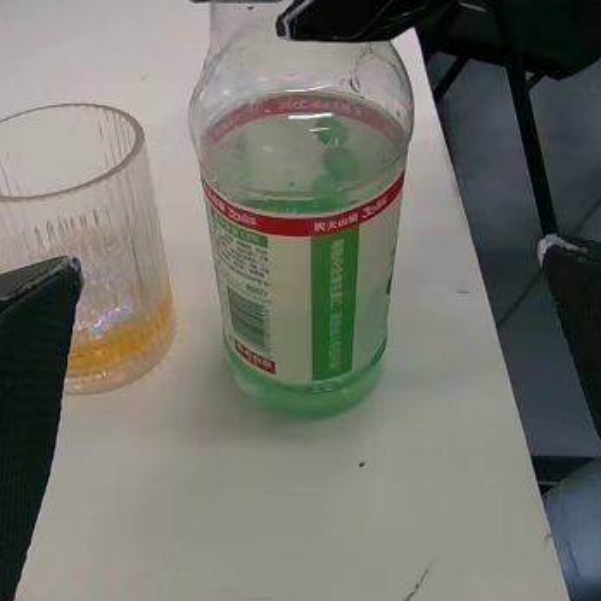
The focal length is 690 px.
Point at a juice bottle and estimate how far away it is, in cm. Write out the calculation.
Location: (301, 125)
Opposite edges: (190, 104), (411, 104)
Span in the image = 411 − 190 = 221 px
Actual span ≈ 6.1 cm
Depth = focal length × actual span ÷ span in the image = 690 × 6.1 ÷ 221 = 19.0 cm
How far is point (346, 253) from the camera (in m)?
0.204
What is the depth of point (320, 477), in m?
0.236
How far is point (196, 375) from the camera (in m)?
0.279
